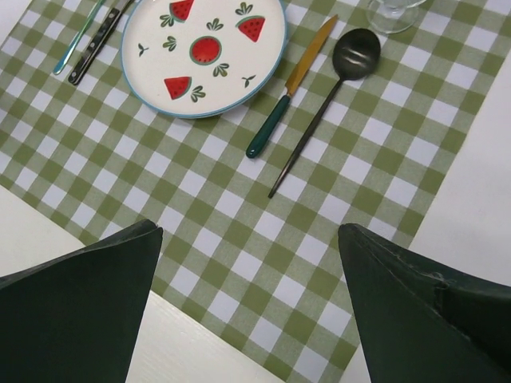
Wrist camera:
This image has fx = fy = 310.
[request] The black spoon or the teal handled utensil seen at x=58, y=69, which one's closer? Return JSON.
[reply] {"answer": "black spoon"}
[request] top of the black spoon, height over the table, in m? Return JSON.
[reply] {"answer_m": 0.02}
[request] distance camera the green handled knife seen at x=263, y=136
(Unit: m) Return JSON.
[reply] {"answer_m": 0.34}
